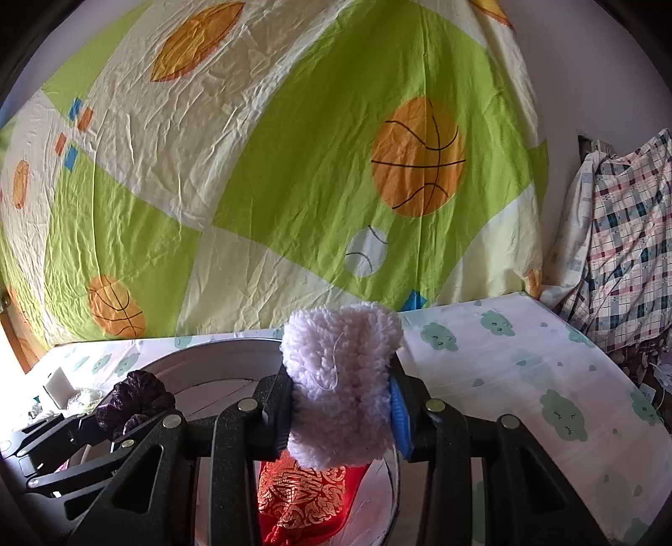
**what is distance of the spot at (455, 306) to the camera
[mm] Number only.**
364

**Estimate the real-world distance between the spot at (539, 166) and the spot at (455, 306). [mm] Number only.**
264

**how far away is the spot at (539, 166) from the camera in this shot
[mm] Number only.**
266

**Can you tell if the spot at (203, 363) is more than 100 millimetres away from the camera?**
yes

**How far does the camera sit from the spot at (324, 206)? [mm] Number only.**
324

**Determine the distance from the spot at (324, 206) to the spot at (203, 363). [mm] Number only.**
242

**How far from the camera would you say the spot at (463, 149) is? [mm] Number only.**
283

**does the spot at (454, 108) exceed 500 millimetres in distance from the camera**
no

